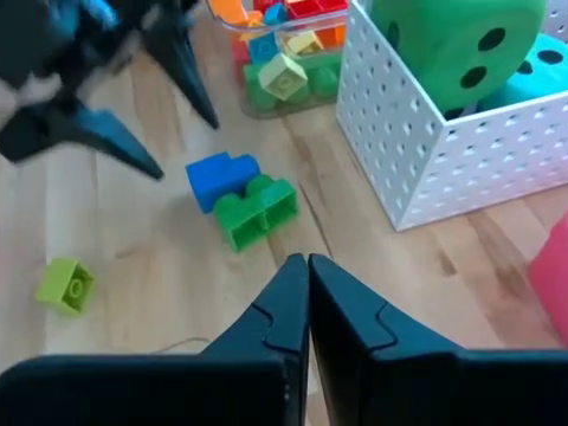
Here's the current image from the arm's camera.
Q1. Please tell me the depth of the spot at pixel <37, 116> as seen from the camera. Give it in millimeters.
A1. 254

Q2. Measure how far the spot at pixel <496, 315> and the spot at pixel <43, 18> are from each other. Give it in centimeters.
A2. 33.6

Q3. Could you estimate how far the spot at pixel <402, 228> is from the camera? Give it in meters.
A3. 0.317

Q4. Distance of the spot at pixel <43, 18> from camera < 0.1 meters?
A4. No.

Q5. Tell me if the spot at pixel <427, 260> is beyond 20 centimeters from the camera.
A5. Yes.

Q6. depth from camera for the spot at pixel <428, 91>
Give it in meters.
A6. 0.248

